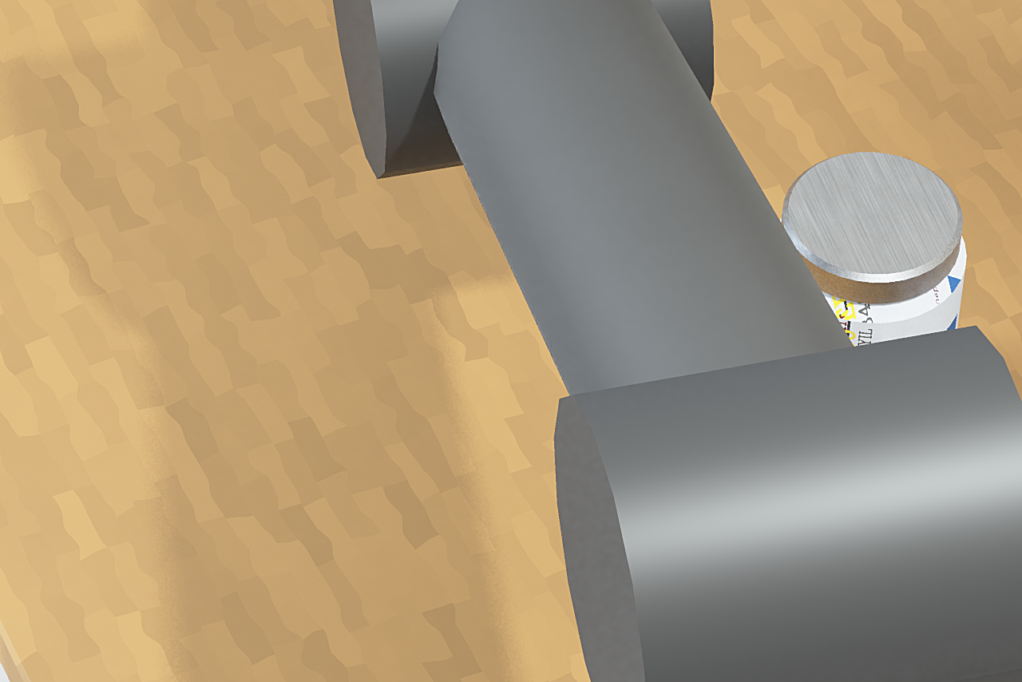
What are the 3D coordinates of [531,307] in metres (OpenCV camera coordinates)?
(0.006, -0.010, 1.122)

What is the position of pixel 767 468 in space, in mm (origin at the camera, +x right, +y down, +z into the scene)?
(64, 32, 960)

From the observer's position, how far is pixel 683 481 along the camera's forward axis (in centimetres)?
95.7

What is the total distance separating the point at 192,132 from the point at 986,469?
64.4cm

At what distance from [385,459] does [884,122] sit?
264 millimetres

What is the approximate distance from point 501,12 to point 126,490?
311 millimetres

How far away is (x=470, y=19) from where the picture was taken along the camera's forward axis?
1.203m

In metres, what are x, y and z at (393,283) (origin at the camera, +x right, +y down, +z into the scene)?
(-0.045, -0.022, 1.495)

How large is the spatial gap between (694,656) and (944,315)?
1.459 ft

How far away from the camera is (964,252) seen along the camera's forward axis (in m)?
1.383

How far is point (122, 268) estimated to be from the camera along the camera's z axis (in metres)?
1.500

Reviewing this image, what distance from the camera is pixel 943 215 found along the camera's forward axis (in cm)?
136.9

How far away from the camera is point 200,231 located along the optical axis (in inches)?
59.56

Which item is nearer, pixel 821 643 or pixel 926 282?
pixel 821 643

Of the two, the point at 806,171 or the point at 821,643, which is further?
the point at 806,171

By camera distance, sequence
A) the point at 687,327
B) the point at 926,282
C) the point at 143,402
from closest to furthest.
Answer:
the point at 687,327 → the point at 926,282 → the point at 143,402

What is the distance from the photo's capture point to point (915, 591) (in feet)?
3.154

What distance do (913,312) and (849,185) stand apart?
0.171 ft

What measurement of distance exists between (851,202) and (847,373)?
0.394 metres

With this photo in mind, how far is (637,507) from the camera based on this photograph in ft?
3.128

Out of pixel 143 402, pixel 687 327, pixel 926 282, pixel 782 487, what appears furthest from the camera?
pixel 143 402

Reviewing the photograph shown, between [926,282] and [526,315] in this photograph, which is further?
[526,315]

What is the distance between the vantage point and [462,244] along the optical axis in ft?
4.949
